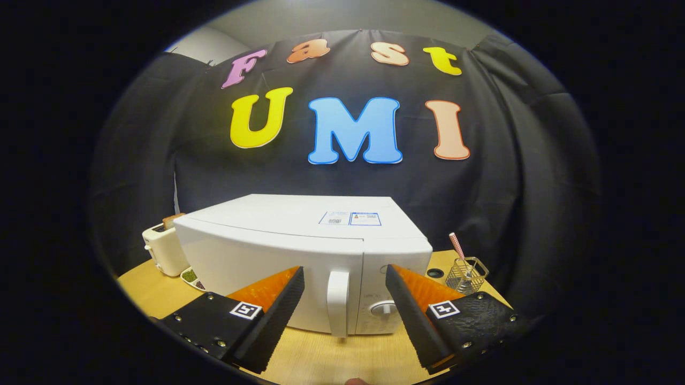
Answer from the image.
The camera's distance to the round dial at pixel (384, 307) comes out to seventeen centimetres.
Looking at the white microwave at pixel (299, 240) and the small dark disc at pixel (435, 272), what sits nearer the lens is the white microwave.
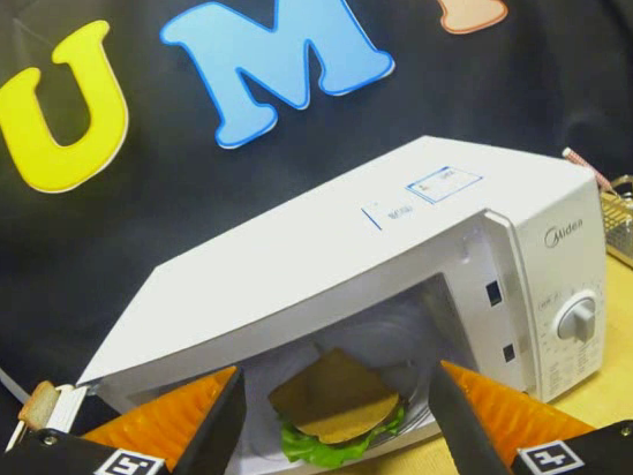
The camera's distance to the white microwave at pixel (396, 240) comes out to twenty-three centimetres.
Looking at the surface at (189, 442) and the sandwich at pixel (334, 406), what sits nearer the lens is the surface at (189, 442).
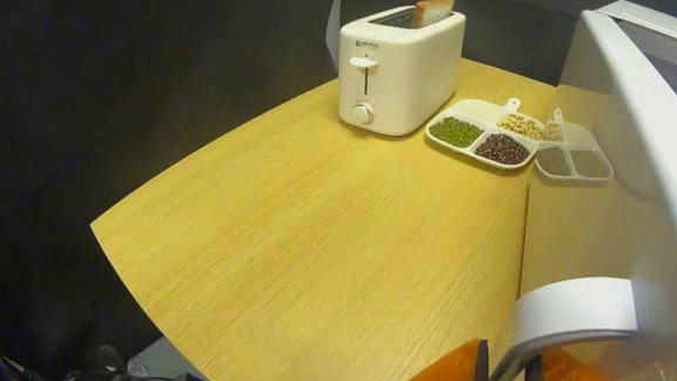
The camera's distance to the white toaster at pixel (397, 68) comes out to forty-six centimetres.
Looking at the wooden table at pixel (309, 249) and the surface at (421, 306), what sits nearer the lens is the surface at (421, 306).
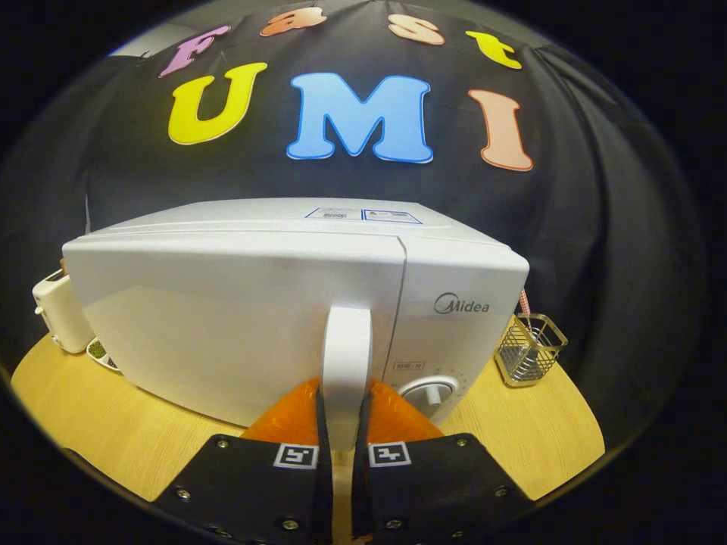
The camera's distance to the round dial at pixel (431, 390) comes out to fourteen centimetres.
Looking at the surface at (425, 301) and the surface at (517, 215), what sits nearer the lens is the surface at (425, 301).
